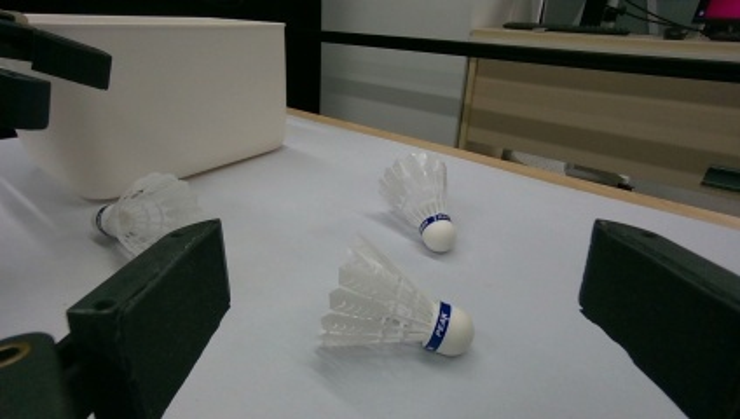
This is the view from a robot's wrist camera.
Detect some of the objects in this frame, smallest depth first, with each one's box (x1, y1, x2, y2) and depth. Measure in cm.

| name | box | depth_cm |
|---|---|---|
| white shuttlecock | [321, 237, 475, 356] | 19.1 |
| white shuttlecock | [92, 173, 204, 255] | 26.5 |
| white shuttlecock | [380, 152, 456, 253] | 30.5 |
| white plastic bin | [19, 14, 286, 199] | 35.9 |

